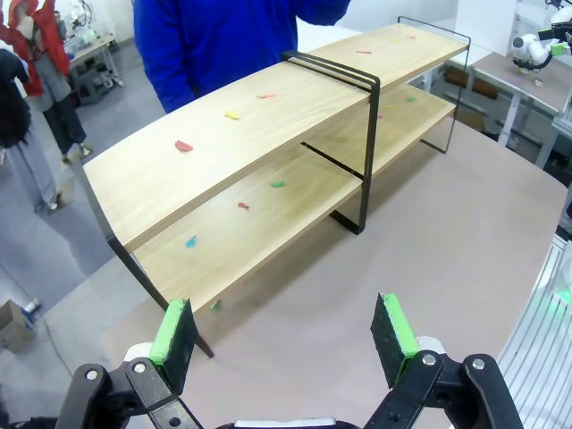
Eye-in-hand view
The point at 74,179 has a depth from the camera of 2.23 m.
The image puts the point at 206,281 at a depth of 0.48 m.
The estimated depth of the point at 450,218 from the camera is 0.71 m.
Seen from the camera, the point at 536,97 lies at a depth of 1.26 m.
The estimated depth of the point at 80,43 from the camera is 2.67 m.
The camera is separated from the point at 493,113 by 2.45 m.
